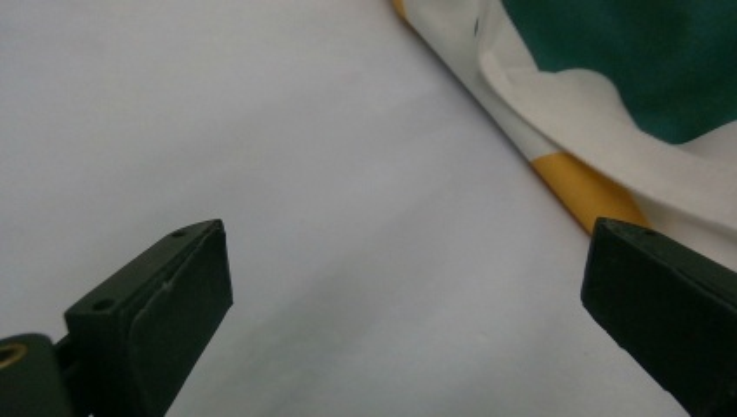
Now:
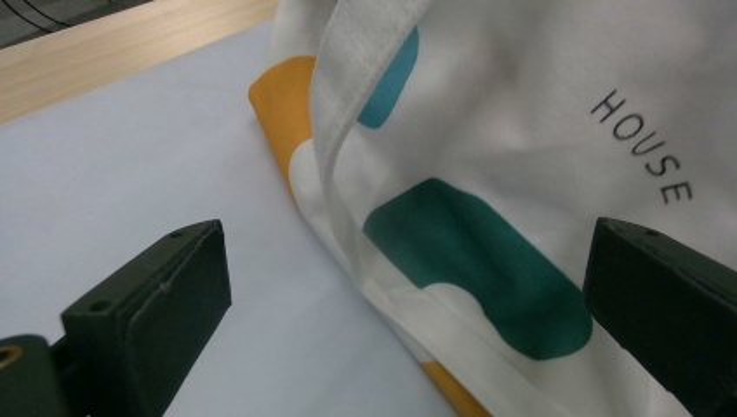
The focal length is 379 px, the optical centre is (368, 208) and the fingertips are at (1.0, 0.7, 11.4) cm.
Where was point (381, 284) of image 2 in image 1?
[503, 60]
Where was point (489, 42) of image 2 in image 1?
out of view
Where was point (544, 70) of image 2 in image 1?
out of view
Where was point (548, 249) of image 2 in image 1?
out of view
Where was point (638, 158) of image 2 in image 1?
out of view
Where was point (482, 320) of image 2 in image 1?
[616, 107]
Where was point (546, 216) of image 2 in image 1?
out of view
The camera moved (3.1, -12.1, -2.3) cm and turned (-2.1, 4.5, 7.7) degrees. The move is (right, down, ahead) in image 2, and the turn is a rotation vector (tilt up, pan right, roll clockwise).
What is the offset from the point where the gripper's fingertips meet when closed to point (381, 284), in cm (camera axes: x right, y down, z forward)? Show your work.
Match in image 1: (503, 60)
Lens distortion: small
Without the rotation = (503, 60) rotated by (2.1, -4.5, -7.7) degrees = (451, 33)
Parallax in y = 33 − 284 = -251 px
Pixels from centre = 33 − 208 = -175 px
Depth = (focal length × move down − pixels from centre × move ahead) / parallax = (379 × (-12.1) − (-175) × (-2.3)) / (-251) = (-4585.9 − 402.5) / (-251) = -4988.4 / (-251) = 19.9 cm
Right of the camera = (x − centre x) × depth / focal length = (381 − 368) × 19.9 / 379 = 0.7 cm
Down from the camera = (y − centre y) × depth / focal length = (284 − 208) × 19.9 / 379 = 4.0 cm
Offset = (right, down, depth) − fingertips = (0.7, 4.0, 19.9) − (1.0, 0.7, 11.4) = (-0.3, 3.3, 8.5) cm
Would the fingertips close on that exact spot? no
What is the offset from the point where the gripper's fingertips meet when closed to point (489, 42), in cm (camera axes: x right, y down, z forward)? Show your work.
Match in image 1: out of view, so can't triangulate
Depth by eye ≈ 13.2 cm
Right of the camera = (x − centre x) × depth / focal length = (489 − 368) × 13.2 / 379 = 4.2 cm
Down from the camera = (y − centre y) × depth / focal length = (42 − 208) × 13.2 / 379 = -5.8 cm
Offset = (right, down, depth) − fingertips = (4.2, -5.8, 13.2) − (1.0, 0.7, 11.4) = (3.2, -6.5, 1.8) cm
Would the fingertips close on that exact spot? no
